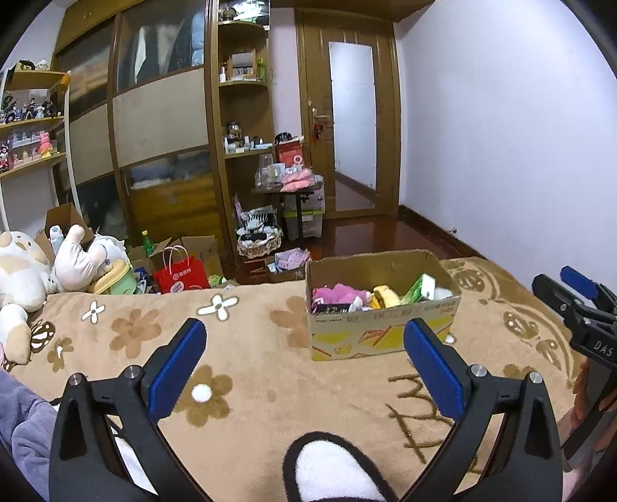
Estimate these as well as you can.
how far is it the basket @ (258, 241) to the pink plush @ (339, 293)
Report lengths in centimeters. 102.9 cm
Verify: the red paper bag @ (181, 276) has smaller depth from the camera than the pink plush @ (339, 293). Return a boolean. false
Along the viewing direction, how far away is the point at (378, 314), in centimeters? 31.2 cm
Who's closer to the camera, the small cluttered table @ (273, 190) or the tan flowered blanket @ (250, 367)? the tan flowered blanket
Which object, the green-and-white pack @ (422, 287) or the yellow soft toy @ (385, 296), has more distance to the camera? the yellow soft toy
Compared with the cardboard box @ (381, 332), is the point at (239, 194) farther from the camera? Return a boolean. true
